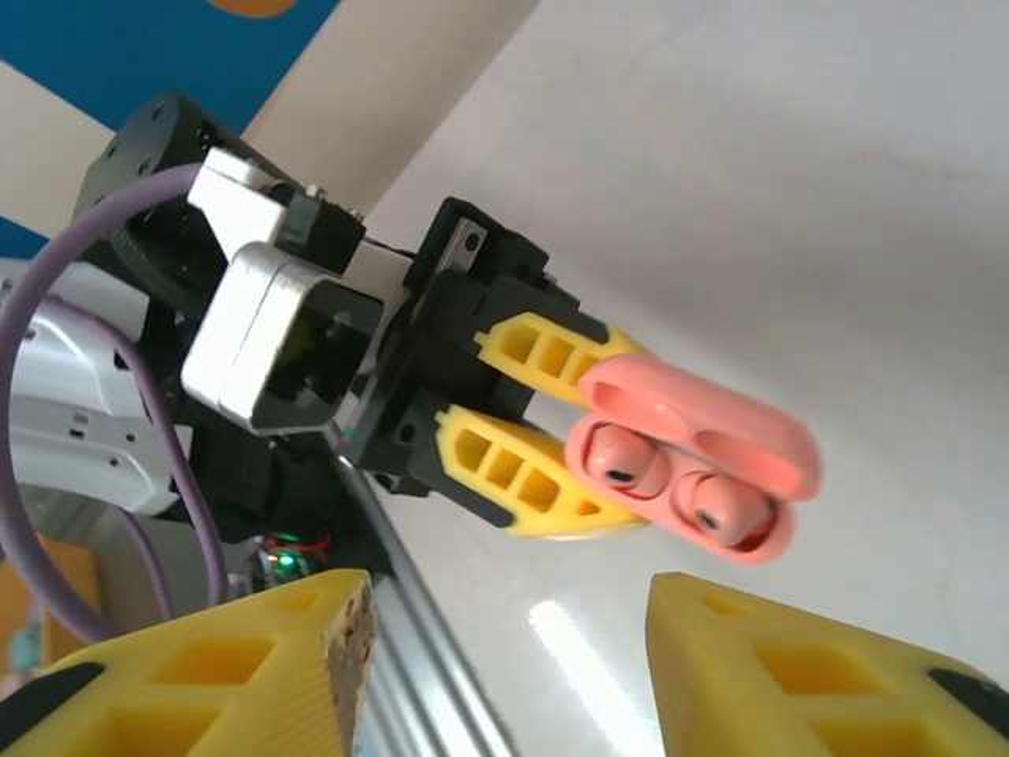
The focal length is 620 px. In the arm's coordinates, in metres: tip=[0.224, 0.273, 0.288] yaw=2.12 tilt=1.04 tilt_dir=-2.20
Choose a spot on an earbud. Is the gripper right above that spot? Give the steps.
Earbud: at (625, 461)
Where the gripper would land: (812, 656)
Offset right in the picture ~ -0.003 m
Offset up in the picture ~ 0.038 m
Picture right, in the arm's axes = (cos(yaw), sin(yaw)) = (cos(2.12), sin(2.12)) = (-0.522, 0.853)
Picture up, in the arm's axes = (-sin(yaw), cos(yaw)) = (-0.853, -0.522)
Move = offset right * picture right + offset up * picture up = -0.003 * (-0.522, 0.853) + 0.038 * (-0.853, -0.522) = (-0.031, -0.022) m
Goal = tip + move = (0.224, 0.273) + (-0.031, -0.022) = (0.193, 0.251) m
Length of the move = sqrt((-0.031)**2 + (-0.022)**2) = 0.038 m
Lined up (within 0.02 m)? 0.038 >= 0.02, so no
